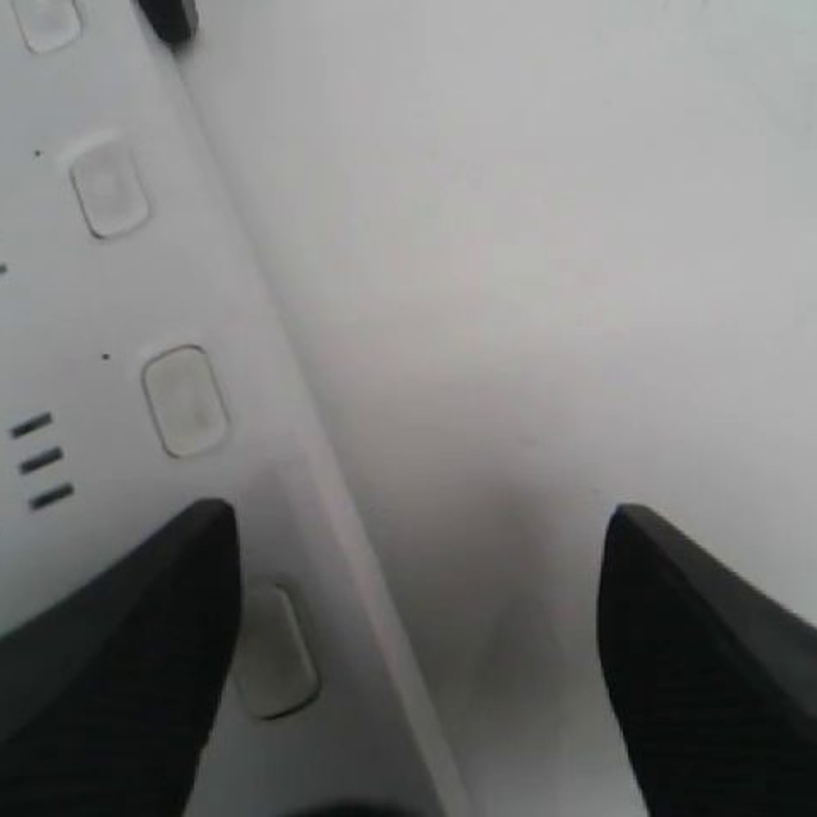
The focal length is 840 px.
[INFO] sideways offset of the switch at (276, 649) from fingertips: 2 cm left
